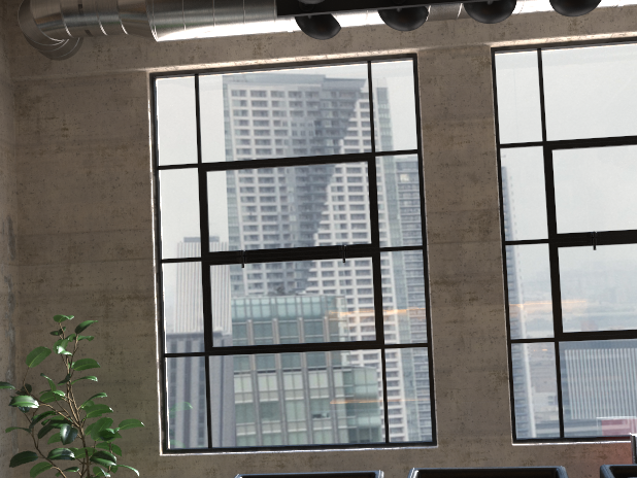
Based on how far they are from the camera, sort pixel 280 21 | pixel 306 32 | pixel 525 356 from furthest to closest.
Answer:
pixel 525 356 > pixel 280 21 > pixel 306 32

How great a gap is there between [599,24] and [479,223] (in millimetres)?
1440

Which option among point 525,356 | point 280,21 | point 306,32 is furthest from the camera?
point 525,356

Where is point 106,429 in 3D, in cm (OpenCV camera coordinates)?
(-123, 111, 527)

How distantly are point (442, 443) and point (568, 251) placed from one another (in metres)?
1.45

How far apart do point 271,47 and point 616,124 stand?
226cm

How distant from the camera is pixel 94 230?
6039 millimetres

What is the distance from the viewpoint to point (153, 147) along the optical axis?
6.10 m

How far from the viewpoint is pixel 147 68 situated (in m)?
6.05

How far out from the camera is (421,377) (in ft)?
19.1

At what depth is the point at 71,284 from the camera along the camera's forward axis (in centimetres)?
602

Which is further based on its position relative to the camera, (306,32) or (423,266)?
(423,266)

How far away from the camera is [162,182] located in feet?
20.0

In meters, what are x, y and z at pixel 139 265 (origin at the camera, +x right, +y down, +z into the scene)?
(-1.17, 0.17, 5.99)

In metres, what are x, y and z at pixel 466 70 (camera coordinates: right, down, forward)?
(0.94, -1.07, 5.90)

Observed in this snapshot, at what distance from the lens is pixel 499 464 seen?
18.5ft

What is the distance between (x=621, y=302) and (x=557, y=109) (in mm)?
1286

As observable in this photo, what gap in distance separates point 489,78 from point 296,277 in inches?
69.7

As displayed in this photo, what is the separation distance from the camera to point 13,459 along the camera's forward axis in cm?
537

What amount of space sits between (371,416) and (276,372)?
67 centimetres

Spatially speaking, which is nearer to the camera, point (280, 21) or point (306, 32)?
point (306, 32)

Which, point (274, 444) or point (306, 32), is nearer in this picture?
point (306, 32)

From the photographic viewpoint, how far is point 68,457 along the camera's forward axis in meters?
5.33
